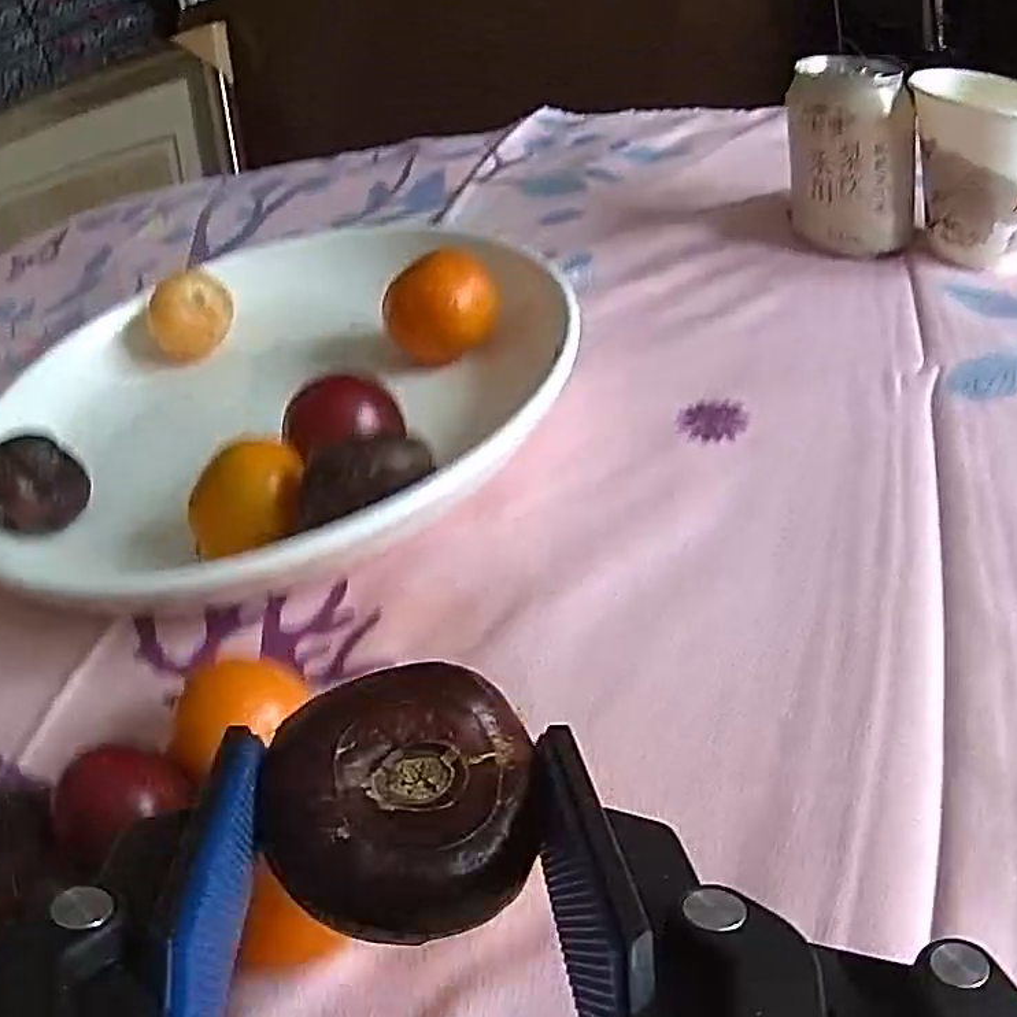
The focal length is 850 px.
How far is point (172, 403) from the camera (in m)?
0.371
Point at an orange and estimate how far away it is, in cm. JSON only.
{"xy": [437, 310], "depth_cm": 31.5}
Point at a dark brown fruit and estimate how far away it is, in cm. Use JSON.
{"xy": [399, 824], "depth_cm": 10.1}
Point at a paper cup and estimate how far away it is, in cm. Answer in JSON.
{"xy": [986, 130], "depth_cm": 26.5}
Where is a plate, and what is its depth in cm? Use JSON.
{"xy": [140, 422], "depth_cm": 36.4}
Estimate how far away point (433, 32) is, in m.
1.021
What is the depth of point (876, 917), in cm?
14.6
